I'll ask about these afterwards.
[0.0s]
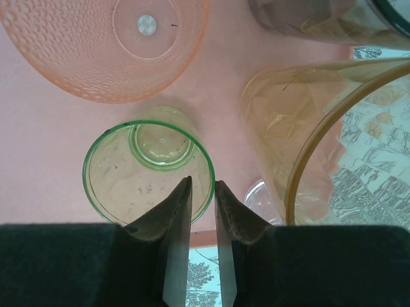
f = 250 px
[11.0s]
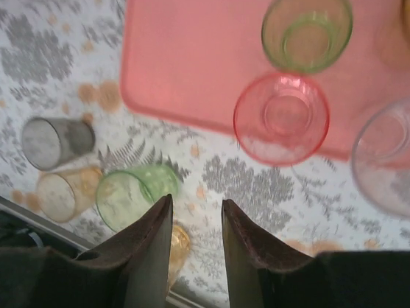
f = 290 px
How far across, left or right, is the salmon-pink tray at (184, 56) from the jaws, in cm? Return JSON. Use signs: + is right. {"right_cm": -2.0}
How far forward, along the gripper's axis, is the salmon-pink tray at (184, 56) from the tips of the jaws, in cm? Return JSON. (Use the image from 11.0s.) {"result_cm": 26.2}
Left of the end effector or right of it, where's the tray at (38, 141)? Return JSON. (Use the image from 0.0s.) {"result": "left"}
